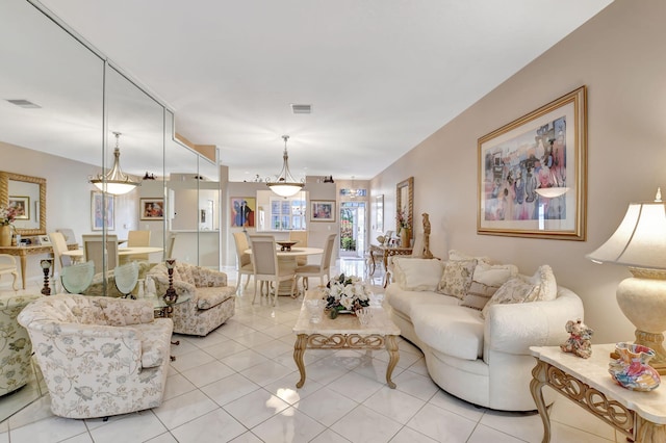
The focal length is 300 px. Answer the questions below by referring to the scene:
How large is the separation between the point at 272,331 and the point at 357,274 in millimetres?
4165

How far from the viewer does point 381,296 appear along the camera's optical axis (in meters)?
4.58

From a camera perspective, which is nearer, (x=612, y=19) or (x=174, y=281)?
(x=612, y=19)

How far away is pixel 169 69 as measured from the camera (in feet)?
9.04

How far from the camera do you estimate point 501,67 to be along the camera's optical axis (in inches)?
106

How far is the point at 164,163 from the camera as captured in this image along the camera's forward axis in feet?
12.6

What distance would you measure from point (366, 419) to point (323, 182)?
25.6 feet

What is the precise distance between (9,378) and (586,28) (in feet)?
15.4

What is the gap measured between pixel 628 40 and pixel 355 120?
277cm

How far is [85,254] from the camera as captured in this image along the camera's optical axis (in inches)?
103

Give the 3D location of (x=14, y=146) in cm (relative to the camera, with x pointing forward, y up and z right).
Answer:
(204, 52, -220)

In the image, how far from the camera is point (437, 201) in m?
4.61

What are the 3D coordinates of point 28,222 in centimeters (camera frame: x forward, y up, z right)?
(221, 0, -227)

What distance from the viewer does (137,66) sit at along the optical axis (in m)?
2.71

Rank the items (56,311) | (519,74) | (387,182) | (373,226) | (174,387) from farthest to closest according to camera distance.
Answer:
(373,226)
(387,182)
(519,74)
(174,387)
(56,311)

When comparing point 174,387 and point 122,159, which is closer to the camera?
point 174,387

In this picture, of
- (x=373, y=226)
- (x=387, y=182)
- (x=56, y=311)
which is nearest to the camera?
(x=56, y=311)

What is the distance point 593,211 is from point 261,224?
8124mm

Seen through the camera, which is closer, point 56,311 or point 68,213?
point 56,311

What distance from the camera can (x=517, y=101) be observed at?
280 centimetres

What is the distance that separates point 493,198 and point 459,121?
4.33 feet

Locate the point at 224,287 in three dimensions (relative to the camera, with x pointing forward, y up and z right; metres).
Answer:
(3.73, -0.83, -1.37)

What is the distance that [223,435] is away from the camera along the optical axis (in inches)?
68.9
